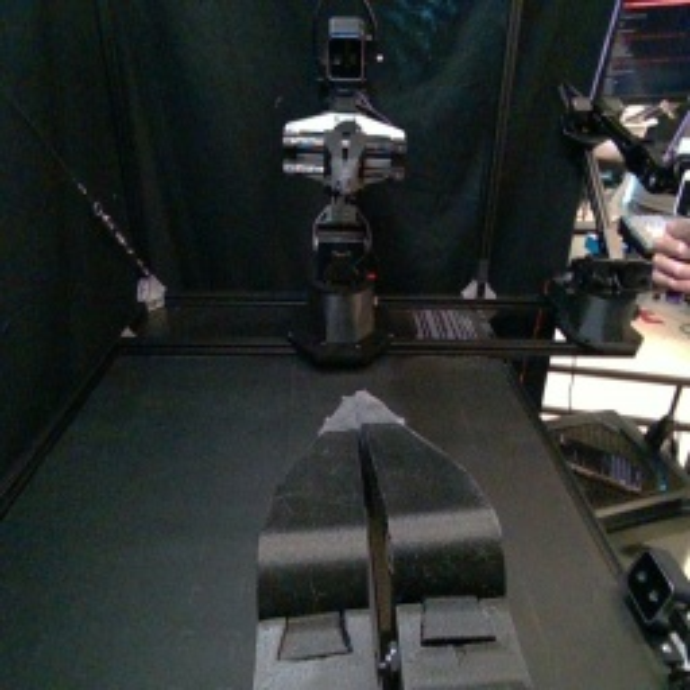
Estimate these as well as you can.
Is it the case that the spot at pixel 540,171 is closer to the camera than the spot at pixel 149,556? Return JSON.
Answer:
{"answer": false}
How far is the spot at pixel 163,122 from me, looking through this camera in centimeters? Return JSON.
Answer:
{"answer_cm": 85.7}
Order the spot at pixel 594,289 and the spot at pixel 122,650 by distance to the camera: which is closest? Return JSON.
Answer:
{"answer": "spot at pixel 122,650"}
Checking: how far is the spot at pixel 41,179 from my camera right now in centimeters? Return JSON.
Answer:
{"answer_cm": 62.2}
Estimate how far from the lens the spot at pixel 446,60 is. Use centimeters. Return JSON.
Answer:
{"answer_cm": 84.7}
